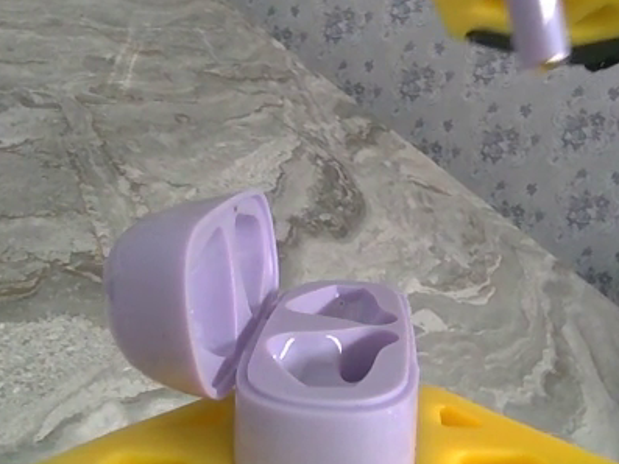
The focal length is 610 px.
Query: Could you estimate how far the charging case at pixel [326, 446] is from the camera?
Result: 0.062 meters.
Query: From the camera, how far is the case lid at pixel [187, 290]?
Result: 0.067 meters.
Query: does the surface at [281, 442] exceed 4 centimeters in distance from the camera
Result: Yes.
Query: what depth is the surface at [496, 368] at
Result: 0.427 meters.
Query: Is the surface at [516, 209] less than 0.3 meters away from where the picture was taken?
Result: No.
